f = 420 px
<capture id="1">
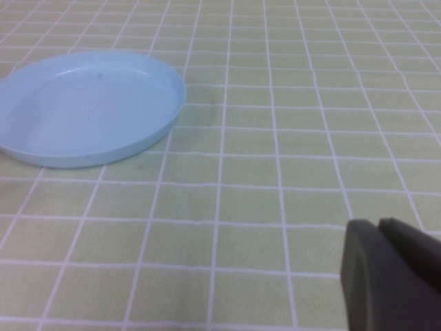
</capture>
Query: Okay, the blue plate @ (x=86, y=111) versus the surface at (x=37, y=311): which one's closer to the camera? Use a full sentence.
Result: In the depth comparison of the blue plate @ (x=86, y=111) and the surface at (x=37, y=311), the closer one is the surface at (x=37, y=311).
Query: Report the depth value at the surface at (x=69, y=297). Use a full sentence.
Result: The camera is separated from the surface at (x=69, y=297) by 254 millimetres.
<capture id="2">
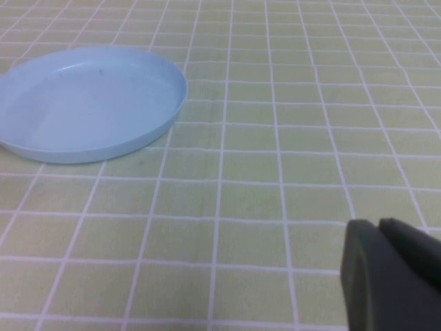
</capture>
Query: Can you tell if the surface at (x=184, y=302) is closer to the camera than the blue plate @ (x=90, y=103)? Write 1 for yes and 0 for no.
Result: 1
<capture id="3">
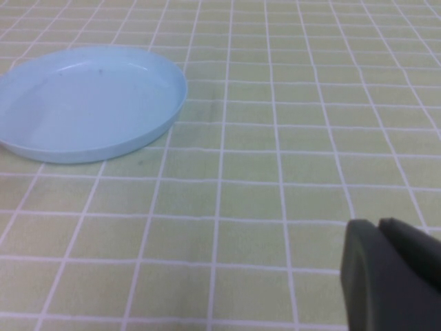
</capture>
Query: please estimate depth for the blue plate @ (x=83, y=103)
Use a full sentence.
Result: As far as I can tell, the blue plate @ (x=83, y=103) is 397 millimetres from the camera.
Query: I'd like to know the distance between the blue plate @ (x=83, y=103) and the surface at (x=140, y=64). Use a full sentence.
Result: From the blue plate @ (x=83, y=103) to the surface at (x=140, y=64) it is 79 millimetres.
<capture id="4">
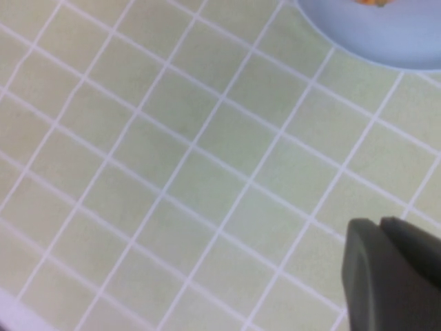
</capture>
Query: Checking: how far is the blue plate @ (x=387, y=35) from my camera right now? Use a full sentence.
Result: From where the picture was taken, the blue plate @ (x=387, y=35) is about 281 millimetres away.
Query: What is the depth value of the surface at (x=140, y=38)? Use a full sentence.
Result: The estimated depth of the surface at (x=140, y=38) from the camera is 308 millimetres.
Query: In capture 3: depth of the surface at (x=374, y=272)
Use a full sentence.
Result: As far as I can tell, the surface at (x=374, y=272) is 83 millimetres from the camera.
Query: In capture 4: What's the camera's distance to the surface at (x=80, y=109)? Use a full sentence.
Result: As far as I can tell, the surface at (x=80, y=109) is 312 millimetres from the camera.
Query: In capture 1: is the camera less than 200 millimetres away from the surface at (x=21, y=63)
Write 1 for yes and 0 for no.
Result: 0
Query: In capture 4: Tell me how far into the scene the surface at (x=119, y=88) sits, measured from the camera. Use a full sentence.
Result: The depth of the surface at (x=119, y=88) is 309 millimetres.
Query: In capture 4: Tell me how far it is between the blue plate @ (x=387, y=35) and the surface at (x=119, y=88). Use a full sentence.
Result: A string stretched from the blue plate @ (x=387, y=35) to the surface at (x=119, y=88) would measure 189 millimetres.
